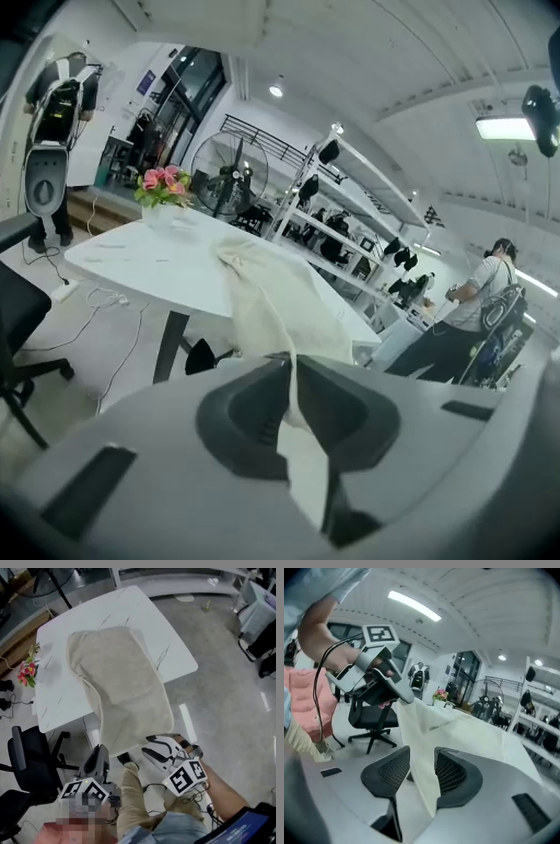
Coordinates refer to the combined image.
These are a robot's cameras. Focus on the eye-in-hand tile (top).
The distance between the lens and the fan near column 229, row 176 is 1.32m.
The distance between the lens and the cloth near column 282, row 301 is 0.36m.
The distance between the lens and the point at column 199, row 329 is 1.16m.
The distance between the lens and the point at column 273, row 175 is 6.12m.
